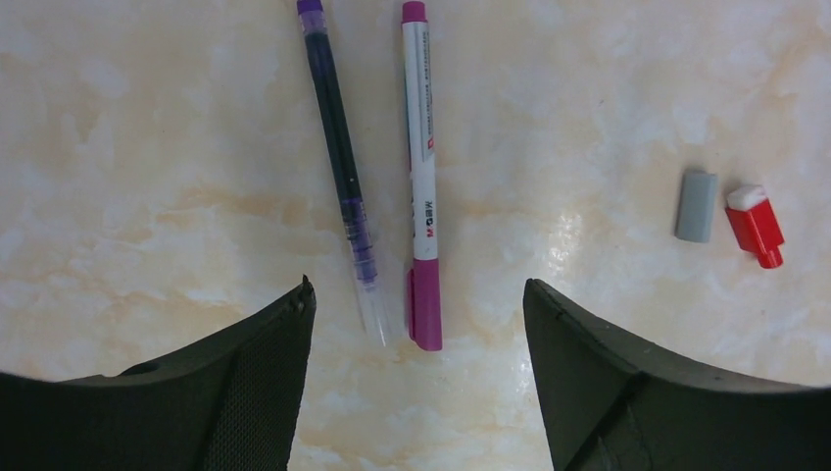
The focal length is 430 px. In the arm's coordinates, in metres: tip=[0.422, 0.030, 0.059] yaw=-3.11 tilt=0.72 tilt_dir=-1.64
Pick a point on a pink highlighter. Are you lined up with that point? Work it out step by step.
Pink highlighter: pixel (422, 287)
Where the gripper would land if lowered straight down: (416, 270)
Offset right in the picture: about 0.003 m
Offset up in the picture: about -0.007 m
Picture right, in the arm's axes = (cos(yaw), sin(yaw)) = (cos(-3.11), sin(-3.11)) = (-1.000, -0.032)
Picture up, in the arm's axes = (-sin(yaw), cos(yaw)) = (0.032, -1.000)
Move = offset right * picture right + offset up * picture up = 0.003 * (-1.000, -0.032) + (-0.007) * (0.032, -1.000) = (-0.003, 0.007) m
Goal = tip + move = (0.422, 0.030) + (-0.003, 0.007) = (0.419, 0.037) m
Length of the move = sqrt((-0.003)^2 + 0.007^2) = 0.008 m
Lined up (within 0.02 m)? 0.008 < 0.02, so yes
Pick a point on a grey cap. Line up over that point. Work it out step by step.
Grey cap: pixel (700, 185)
Where the gripper would land if lowered straight down: (416, 270)
Offset right in the picture: about 0.125 m
Offset up in the picture: about 0.036 m
Picture right, in the arm's axes = (cos(yaw), sin(yaw)) = (cos(-3.11), sin(-3.11)) = (-1.000, -0.032)
Picture up, in the arm's axes = (-sin(yaw), cos(yaw)) = (0.032, -1.000)
Move = offset right * picture right + offset up * picture up = 0.125 * (-1.000, -0.032) + 0.036 * (0.032, -1.000) = (-0.124, -0.040) m
Goal = tip + move = (0.422, 0.030) + (-0.124, -0.040) = (0.298, -0.010) m
Length of the move = sqrt((-0.124)^2 + (-0.040)^2) = 0.130 m
Already lined up (within 0.02 m)? 0.130 >= 0.02, so no
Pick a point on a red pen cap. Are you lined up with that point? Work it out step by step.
Red pen cap: pixel (752, 216)
Where the gripper would land if lowered straight down: (416, 270)
Offset right in the picture: about 0.149 m
Offset up in the picture: about 0.022 m
Picture right, in the arm's axes = (cos(yaw), sin(yaw)) = (cos(-3.11), sin(-3.11)) = (-1.000, -0.032)
Picture up, in the arm's axes = (-sin(yaw), cos(yaw)) = (0.032, -1.000)
Move = offset right * picture right + offset up * picture up = 0.149 * (-1.000, -0.032) + 0.022 * (0.032, -1.000) = (-0.148, -0.027) m
Goal = tip + move = (0.422, 0.030) + (-0.148, -0.027) = (0.274, 0.003) m
Length of the move = sqrt((-0.148)^2 + (-0.027)^2) = 0.150 m
Lined up (within 0.02 m)? 0.150 >= 0.02, so no
